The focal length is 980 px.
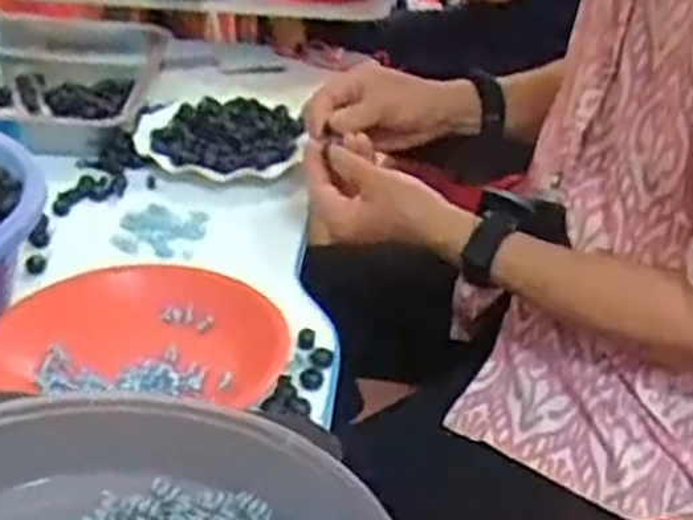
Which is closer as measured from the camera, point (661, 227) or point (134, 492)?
point (134, 492)

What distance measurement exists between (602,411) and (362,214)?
245 millimetres

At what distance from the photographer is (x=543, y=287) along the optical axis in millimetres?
723

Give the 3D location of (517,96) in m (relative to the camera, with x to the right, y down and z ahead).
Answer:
(0.169, -0.161, 0.966)

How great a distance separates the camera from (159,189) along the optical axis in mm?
913

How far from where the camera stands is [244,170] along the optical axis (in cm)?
91.3

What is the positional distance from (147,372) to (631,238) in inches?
14.88

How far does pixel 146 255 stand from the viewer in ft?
2.667

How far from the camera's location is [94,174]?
944 mm

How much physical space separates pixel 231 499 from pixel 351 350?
0.669m

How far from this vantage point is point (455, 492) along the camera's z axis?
0.769m

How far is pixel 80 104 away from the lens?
1093 millimetres

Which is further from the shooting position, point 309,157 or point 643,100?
point 309,157

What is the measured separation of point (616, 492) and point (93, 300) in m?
0.417

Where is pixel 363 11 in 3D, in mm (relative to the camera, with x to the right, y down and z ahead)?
(23, -328, 1296)

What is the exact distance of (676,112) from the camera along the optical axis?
0.669m

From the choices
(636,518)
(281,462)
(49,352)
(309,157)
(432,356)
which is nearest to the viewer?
(281,462)

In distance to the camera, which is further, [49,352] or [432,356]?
[432,356]

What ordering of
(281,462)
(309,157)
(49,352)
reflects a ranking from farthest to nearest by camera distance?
(309,157)
(49,352)
(281,462)

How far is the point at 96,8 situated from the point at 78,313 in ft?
2.602

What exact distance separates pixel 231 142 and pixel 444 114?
216 mm

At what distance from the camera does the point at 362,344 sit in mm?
1060

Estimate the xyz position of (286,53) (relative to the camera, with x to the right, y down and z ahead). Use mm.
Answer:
(-78, -271, 1292)
